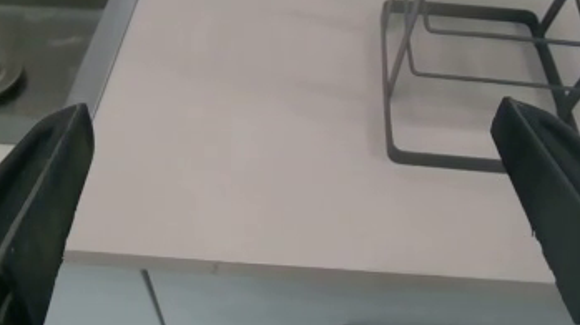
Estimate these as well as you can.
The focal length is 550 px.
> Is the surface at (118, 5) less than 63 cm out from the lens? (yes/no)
Yes.
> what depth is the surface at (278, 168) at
32.3 cm.
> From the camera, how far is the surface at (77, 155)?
11.6 cm.
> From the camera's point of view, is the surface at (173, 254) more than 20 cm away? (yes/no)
Yes.
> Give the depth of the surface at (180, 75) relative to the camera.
36.6 cm.
